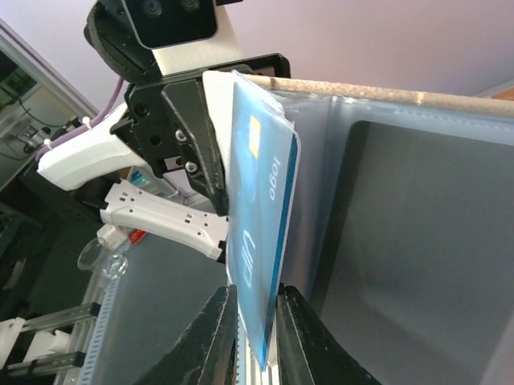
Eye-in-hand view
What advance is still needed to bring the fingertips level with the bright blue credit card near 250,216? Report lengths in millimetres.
12 millimetres
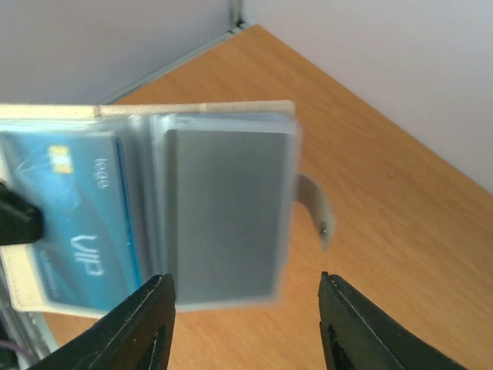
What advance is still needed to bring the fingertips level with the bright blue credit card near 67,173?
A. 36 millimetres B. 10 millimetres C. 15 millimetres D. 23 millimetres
A
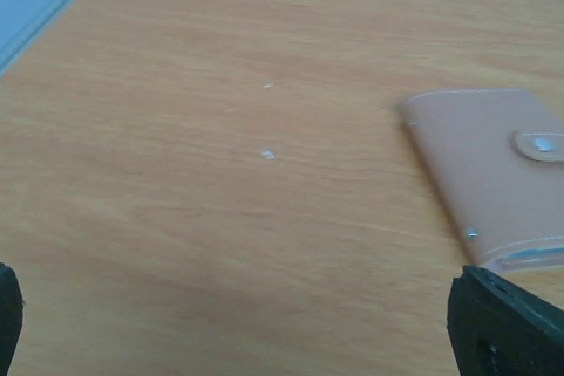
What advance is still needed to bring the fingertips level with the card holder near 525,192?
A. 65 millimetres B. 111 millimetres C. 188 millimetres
B
